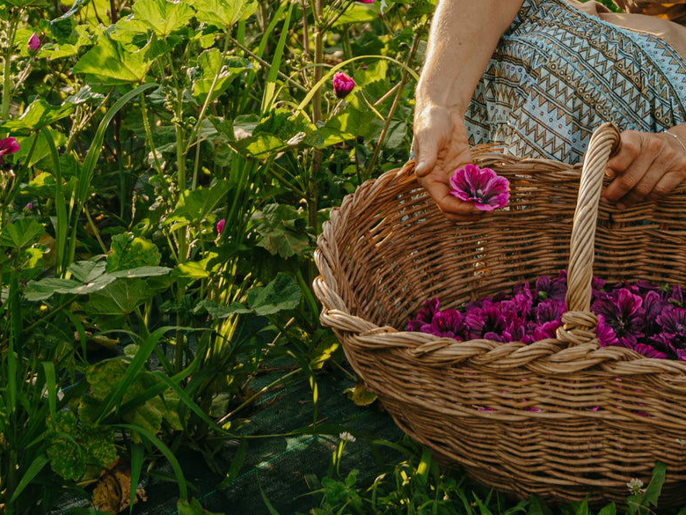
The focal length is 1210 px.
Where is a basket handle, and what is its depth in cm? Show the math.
Pixel: (586, 233)
Endpoints: (570, 342), (603, 123)
Span in pixels = sqrt((603 - 570)**2 + (342 - 123)**2) = 221 px
Physical span ~ 23.5 cm
Distance from the camera = focal length * physical span / span in pixels = 1210 * 23.5 / 221 = 128.7 cm
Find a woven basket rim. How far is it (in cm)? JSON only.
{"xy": [622, 355], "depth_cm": 119.4}
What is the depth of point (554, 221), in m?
1.683
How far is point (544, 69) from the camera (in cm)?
157.8
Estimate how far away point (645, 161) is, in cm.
146.8
